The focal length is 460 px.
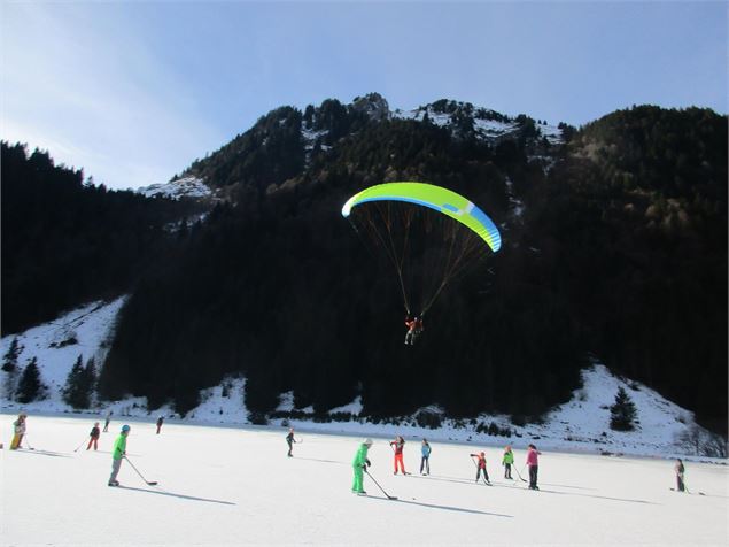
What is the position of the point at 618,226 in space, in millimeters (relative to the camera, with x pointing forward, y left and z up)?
(63188, -35177, 6447)

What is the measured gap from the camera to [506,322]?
52219mm

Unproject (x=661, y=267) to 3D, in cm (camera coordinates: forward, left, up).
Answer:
(5697, -3717, 79)

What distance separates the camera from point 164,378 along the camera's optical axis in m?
53.1

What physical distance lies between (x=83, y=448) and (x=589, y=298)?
56.2m

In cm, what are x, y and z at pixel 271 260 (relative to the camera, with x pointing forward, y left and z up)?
(6869, 1402, 199)

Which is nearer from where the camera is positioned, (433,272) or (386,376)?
(386,376)

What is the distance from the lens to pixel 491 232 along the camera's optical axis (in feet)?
51.6

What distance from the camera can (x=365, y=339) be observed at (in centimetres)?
5438

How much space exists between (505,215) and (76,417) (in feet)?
201

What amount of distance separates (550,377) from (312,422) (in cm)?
2347

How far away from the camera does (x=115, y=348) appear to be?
57.2m

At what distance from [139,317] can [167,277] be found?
9.39m

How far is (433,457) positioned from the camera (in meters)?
19.6

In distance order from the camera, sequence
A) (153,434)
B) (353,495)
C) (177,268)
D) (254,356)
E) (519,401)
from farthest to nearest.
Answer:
1. (177,268)
2. (254,356)
3. (519,401)
4. (153,434)
5. (353,495)

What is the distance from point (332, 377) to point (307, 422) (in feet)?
26.4

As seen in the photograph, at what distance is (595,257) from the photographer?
60.4 meters

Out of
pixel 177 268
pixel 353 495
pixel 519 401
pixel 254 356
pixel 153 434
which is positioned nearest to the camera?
pixel 353 495

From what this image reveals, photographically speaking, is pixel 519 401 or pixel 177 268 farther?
pixel 177 268

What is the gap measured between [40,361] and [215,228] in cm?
3191

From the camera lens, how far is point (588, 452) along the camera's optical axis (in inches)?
1178

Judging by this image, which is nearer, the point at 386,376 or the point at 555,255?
the point at 386,376

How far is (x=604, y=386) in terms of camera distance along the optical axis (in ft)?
146
